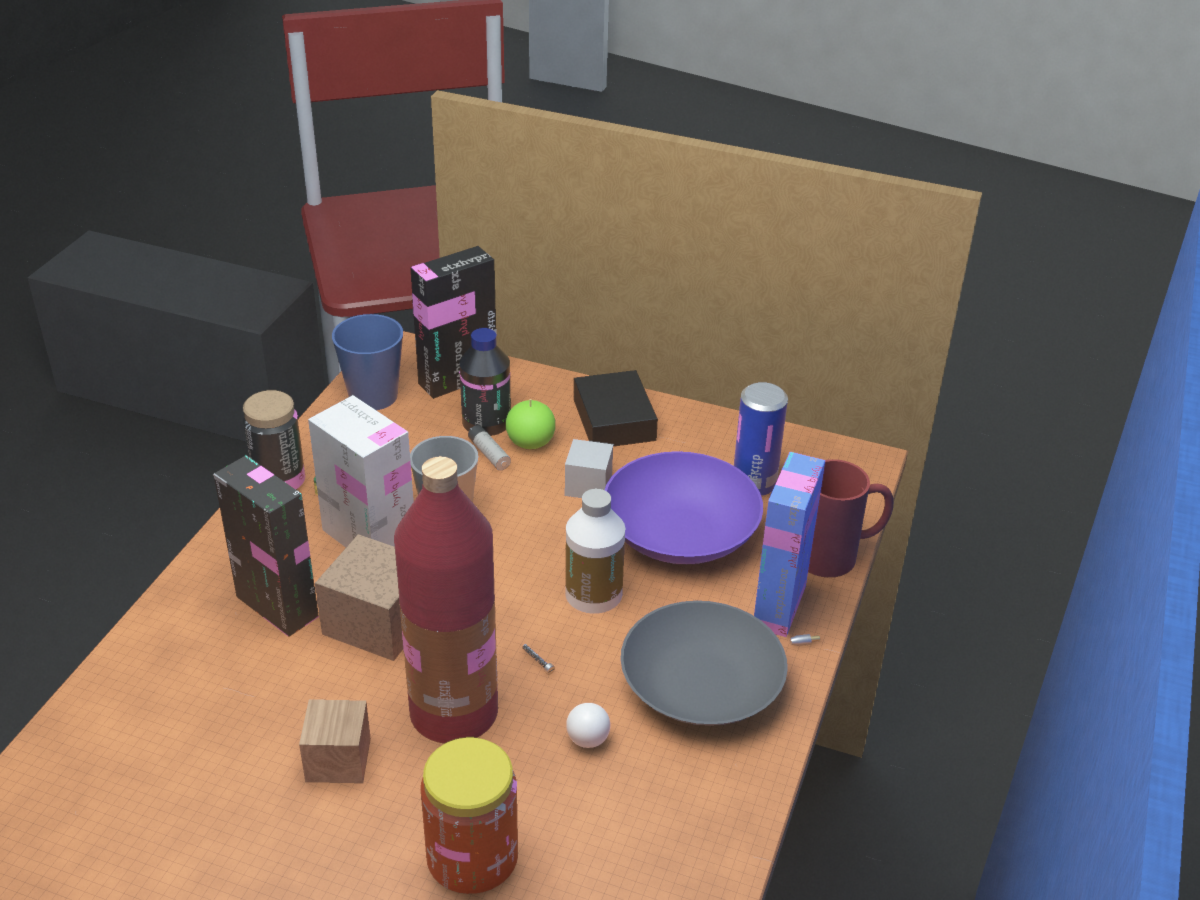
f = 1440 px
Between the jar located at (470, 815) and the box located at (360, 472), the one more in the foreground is the jar.
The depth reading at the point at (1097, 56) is 12.8 feet.
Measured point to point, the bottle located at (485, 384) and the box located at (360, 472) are 0.9 feet apart.
